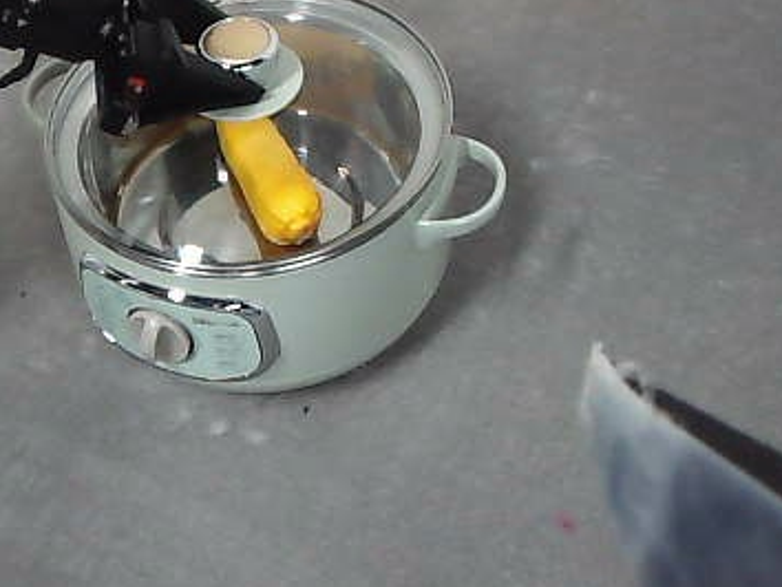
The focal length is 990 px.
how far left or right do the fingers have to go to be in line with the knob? Left by 2.2 inches
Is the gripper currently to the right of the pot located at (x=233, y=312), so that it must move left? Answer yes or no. Yes
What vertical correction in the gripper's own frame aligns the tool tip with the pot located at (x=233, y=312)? Down by 6.9 inches
